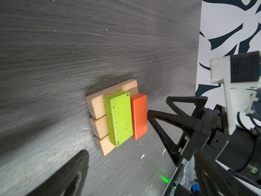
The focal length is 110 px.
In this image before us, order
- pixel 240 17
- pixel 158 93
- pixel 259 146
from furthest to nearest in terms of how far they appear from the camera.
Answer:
pixel 240 17 > pixel 158 93 > pixel 259 146

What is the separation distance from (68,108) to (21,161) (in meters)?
0.05

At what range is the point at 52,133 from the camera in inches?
4.60

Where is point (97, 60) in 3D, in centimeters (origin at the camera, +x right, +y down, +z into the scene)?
(-4.0, -4.2, 13.5)

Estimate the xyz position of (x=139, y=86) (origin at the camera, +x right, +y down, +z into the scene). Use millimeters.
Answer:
(17, -20, 197)

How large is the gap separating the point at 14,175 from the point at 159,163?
292mm

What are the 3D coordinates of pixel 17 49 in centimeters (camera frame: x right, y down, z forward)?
(-8.6, -3.5, 9.1)

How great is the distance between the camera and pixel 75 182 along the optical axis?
0.09m

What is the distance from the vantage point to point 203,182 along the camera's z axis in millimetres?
80

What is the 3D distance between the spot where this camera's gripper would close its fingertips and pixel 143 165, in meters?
0.18

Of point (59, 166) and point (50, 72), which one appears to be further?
point (59, 166)

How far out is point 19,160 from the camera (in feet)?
0.34

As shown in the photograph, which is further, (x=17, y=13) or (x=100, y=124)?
(x=100, y=124)

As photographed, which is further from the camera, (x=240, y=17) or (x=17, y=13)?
(x=240, y=17)

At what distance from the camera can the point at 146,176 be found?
267 millimetres

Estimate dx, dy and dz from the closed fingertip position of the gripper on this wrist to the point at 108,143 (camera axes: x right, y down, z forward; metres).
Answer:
(-0.035, 0.008, 0.052)

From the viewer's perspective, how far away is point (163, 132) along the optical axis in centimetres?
15.3

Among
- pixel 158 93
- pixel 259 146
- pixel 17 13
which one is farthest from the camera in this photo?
pixel 158 93

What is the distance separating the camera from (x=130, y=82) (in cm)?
16.1

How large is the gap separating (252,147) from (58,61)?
0.22m

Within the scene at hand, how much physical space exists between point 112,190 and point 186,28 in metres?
0.40

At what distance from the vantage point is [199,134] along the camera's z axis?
0.11 m

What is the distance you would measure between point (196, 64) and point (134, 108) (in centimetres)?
41.8

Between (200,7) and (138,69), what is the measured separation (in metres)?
0.39

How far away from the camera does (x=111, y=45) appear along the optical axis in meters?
0.14

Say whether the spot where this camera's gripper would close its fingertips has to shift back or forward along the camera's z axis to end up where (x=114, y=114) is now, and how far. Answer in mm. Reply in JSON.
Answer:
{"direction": "forward", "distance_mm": 33}

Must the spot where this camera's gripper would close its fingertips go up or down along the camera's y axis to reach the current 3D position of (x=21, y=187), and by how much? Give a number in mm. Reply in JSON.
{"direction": "down", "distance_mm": 26}
